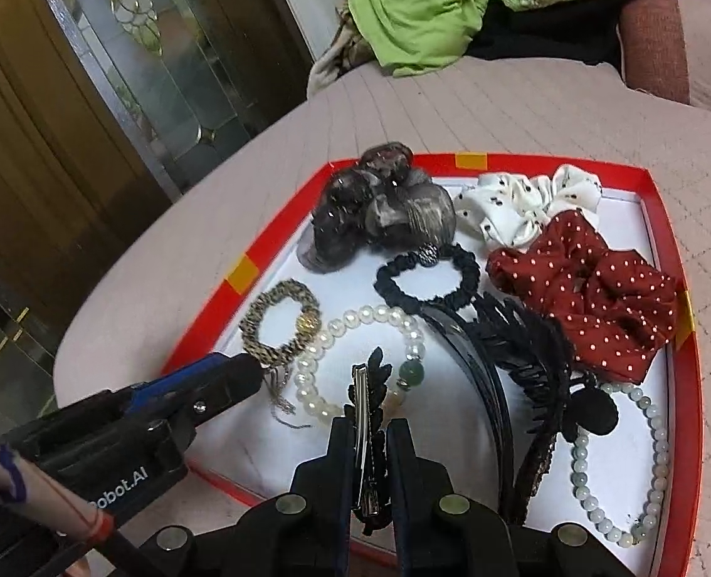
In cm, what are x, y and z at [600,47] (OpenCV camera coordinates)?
(38.0, -39.8, 42.7)

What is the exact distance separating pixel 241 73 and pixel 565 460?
1082mm

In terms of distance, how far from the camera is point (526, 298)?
0.155 m

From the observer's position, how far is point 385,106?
0.493 m

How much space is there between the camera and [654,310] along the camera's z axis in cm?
13.2

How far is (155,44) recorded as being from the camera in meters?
0.693

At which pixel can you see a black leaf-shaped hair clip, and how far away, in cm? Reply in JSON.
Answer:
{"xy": [368, 398], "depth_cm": 13.3}

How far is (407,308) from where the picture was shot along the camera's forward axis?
0.200 m

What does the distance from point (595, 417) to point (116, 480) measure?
0.496ft

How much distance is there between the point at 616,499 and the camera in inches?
4.18

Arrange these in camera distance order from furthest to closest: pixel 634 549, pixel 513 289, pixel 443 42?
pixel 443 42 > pixel 513 289 > pixel 634 549

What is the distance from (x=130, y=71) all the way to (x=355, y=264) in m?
0.836

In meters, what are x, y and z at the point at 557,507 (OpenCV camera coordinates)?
(0.078, 0.082, 0.115)

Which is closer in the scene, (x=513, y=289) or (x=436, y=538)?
(x=436, y=538)

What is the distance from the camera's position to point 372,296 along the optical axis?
226 mm

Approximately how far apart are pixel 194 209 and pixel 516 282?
43.1 cm

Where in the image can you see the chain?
(281, 398)

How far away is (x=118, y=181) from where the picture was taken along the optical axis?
2.398ft
